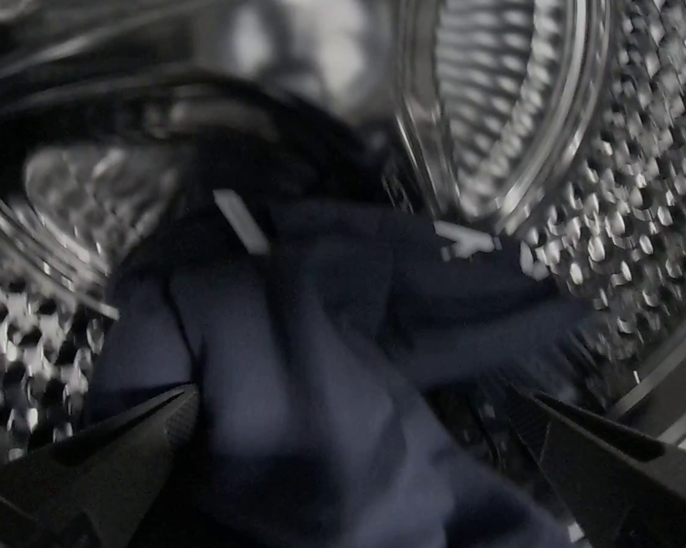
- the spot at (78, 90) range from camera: 0.12 meters.
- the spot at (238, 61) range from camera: 0.13 meters.
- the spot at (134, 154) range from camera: 0.17 meters.
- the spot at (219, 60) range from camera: 0.13 meters.
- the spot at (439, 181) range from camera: 0.21 meters.
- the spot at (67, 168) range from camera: 0.16 meters.
